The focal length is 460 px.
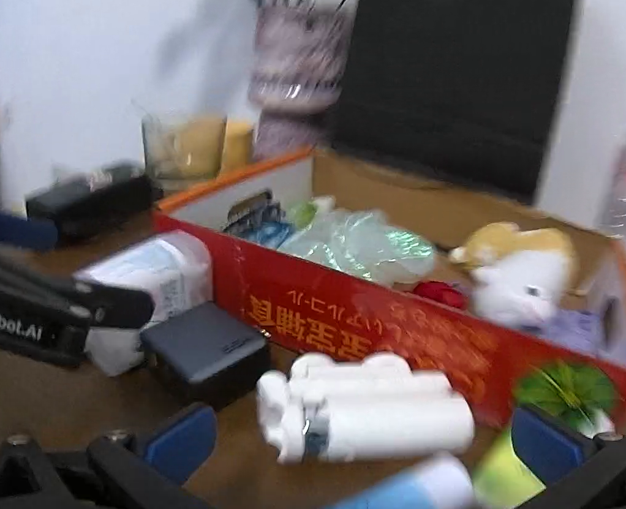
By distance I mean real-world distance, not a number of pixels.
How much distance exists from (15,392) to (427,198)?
1.284ft

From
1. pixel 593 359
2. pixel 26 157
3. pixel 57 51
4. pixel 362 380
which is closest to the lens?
pixel 593 359

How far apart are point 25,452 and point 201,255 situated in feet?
0.685

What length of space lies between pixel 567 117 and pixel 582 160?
5.9 centimetres

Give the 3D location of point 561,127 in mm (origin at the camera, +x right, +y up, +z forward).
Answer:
(308, 170, 501)

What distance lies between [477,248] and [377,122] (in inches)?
8.59

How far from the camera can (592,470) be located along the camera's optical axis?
64mm

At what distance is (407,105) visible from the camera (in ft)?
1.618

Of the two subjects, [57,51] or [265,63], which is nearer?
[265,63]

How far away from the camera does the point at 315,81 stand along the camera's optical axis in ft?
1.846

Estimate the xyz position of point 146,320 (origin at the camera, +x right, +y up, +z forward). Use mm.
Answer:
(-78, -29, 201)

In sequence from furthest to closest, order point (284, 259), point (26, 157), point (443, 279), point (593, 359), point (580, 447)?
point (26, 157) → point (443, 279) → point (284, 259) → point (593, 359) → point (580, 447)

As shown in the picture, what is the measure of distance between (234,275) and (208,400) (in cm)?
8.5

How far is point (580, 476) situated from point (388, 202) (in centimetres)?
41.2

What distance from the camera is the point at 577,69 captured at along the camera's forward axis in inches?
18.25

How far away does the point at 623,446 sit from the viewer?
7.0cm

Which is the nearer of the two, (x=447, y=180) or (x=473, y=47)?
(x=473, y=47)

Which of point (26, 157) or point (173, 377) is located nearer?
point (173, 377)

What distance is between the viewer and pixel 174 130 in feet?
1.291

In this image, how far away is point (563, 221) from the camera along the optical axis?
0.379 metres

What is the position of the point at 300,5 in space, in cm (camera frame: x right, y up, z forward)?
(-2.4, 31.4, 51.3)

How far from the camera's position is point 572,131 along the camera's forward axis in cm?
49.5

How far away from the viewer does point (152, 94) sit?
86.9 cm
